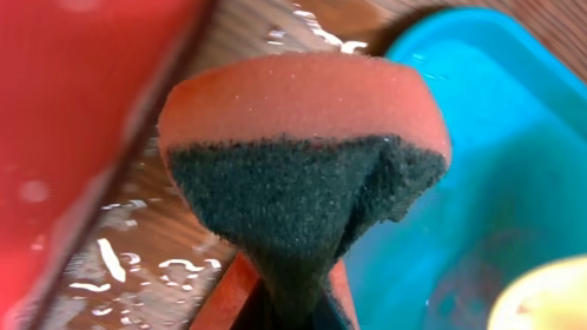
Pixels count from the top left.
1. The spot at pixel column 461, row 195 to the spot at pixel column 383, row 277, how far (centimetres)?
~6.7 cm.
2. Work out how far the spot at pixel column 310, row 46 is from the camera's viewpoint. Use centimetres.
~18.5 cm.
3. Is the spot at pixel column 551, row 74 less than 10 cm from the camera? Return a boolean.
False
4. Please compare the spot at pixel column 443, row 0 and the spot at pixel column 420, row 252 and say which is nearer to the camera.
The spot at pixel column 443, row 0.
